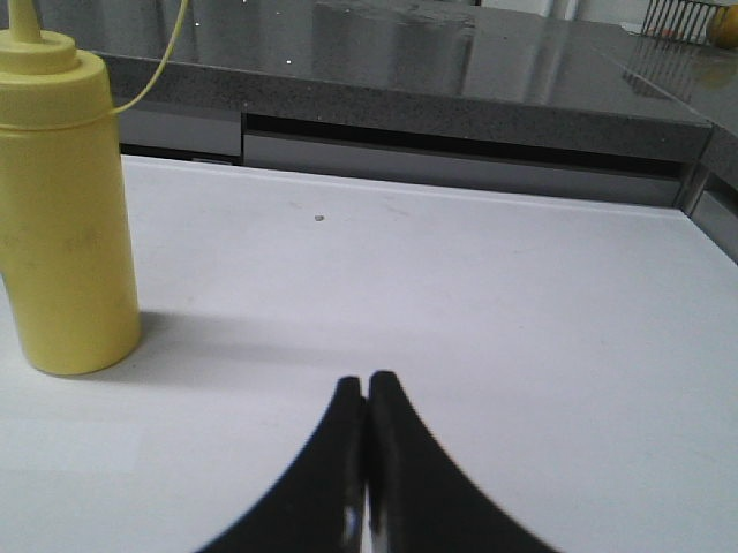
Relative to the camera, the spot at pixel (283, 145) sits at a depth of 56.9 cm.
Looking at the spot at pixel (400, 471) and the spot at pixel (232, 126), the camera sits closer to the spot at pixel (400, 471).
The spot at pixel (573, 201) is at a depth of 59.4 cm.
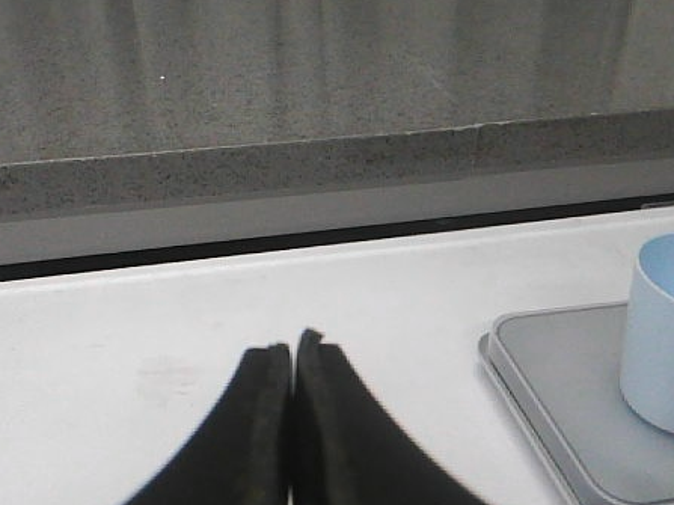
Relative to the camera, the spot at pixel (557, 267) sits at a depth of 58.2 cm.
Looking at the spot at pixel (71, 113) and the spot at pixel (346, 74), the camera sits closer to the spot at pixel (71, 113).
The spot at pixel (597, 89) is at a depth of 63.7 cm.
